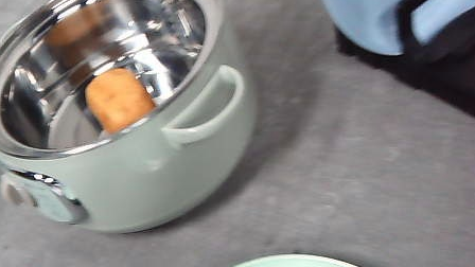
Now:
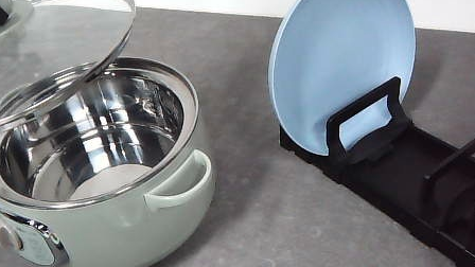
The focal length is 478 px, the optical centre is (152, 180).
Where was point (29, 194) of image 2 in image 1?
[43, 145]
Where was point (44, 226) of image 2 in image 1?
[52, 179]
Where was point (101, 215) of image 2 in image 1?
[116, 160]
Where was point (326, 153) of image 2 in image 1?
[397, 51]
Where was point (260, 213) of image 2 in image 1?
[317, 137]
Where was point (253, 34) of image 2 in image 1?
out of view
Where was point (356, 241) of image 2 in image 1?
[444, 159]
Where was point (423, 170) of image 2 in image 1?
out of view
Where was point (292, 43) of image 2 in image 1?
out of view
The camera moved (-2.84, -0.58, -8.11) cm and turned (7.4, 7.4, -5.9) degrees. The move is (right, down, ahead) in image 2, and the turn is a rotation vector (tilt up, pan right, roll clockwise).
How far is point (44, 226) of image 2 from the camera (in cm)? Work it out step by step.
In image 1: (52, 179)
Lens distortion: small
Without the rotation = (52, 179) rotated by (-7.4, -7.4, 5.9) degrees = (-18, 228)
Parallax in x = -18 - 44 = -62 px
Pixels from centre = -18 - 152 = -170 px
Depth = (focal length * move right - pixels from centre * move ahead) / parallax = (478 * (-2.84) - (-170) * (-8.11)) / (-62) = (-1357.52 - 1378.7) / (-62) = -2736.22 / (-62) = 44.1 cm
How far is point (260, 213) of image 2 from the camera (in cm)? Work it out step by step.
In image 1: (317, 137)
Lens distortion: small
Without the rotation = (317, 137) rotated by (-7.4, -7.4, 5.9) degrees = (251, 213)
Parallax in x = 251 - 260 = -9 px, too small to triangulate
Estimated depth ≈ 54.0 cm
